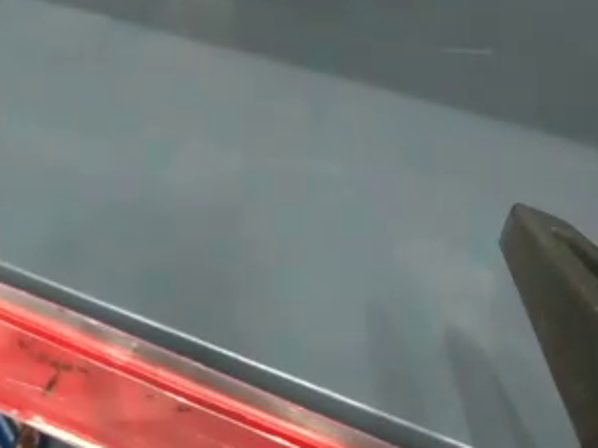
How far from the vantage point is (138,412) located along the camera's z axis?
16.8 centimetres

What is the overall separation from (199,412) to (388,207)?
82 mm

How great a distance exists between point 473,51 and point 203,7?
102mm

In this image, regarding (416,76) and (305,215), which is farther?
(416,76)

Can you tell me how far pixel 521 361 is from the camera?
0.562ft

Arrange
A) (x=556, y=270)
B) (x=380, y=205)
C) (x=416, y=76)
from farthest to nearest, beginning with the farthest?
(x=416, y=76), (x=380, y=205), (x=556, y=270)

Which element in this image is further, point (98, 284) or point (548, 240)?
point (98, 284)

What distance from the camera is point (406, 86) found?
0.236 metres

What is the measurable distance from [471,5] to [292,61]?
0.079 m

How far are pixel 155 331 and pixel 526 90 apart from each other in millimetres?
153

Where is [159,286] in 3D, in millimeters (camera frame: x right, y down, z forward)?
(-38, 17, 175)

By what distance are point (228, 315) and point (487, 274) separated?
71 mm

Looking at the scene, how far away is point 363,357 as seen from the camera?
0.167m

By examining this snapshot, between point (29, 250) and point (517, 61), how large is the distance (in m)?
0.179

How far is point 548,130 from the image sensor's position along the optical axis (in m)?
0.227

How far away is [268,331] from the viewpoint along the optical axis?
169 mm

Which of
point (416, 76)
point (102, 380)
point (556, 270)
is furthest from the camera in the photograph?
point (416, 76)

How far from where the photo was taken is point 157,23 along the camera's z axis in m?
0.249

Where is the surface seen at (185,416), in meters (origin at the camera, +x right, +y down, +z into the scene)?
(-0.029, 0.048, 0.163)

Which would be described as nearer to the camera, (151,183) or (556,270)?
(556,270)

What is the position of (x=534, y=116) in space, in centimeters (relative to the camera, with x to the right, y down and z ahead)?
(7.6, -3.5, 23.0)

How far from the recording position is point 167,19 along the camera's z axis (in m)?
0.251

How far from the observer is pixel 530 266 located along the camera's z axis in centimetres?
11.9
